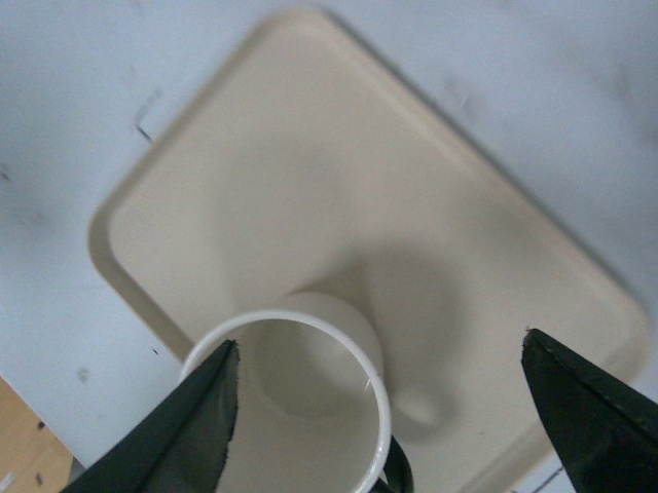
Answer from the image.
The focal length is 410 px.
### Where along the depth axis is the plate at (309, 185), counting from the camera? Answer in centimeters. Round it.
Estimated at 26 cm.

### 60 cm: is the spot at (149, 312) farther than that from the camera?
No

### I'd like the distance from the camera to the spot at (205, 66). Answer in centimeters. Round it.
About 27 cm.

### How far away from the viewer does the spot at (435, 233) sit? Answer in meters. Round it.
That's 0.25 m.

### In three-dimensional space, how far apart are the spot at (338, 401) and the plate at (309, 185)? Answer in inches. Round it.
It's about 5 in.

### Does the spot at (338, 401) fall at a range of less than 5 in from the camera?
No

